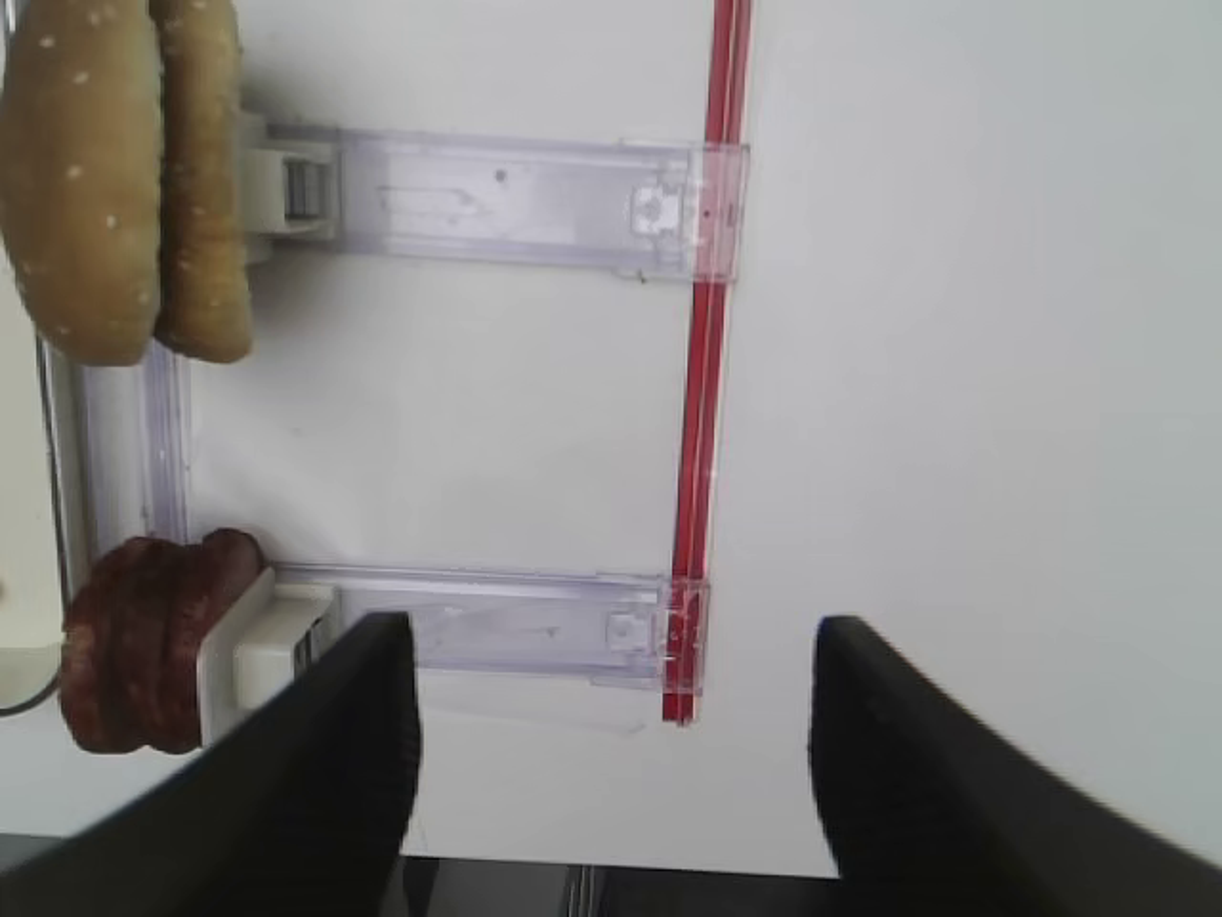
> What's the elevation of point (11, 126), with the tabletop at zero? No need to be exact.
It's 86 mm up.
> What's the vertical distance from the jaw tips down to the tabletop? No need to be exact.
The drop is 170 mm.
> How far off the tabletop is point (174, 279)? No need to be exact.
Its height is 76 mm.
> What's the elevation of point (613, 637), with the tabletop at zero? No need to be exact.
Its height is 0 mm.
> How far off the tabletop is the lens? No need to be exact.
The camera is at 276 mm.
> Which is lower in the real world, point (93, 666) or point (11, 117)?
Point (93, 666) is lower.
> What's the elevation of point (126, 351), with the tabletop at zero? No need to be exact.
It's 77 mm up.
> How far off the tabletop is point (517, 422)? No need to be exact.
Its height is 0 mm.
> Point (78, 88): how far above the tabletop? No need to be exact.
It's 93 mm up.
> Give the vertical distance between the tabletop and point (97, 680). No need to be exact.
It's 60 mm up.
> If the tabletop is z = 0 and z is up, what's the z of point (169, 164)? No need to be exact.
It's 79 mm up.
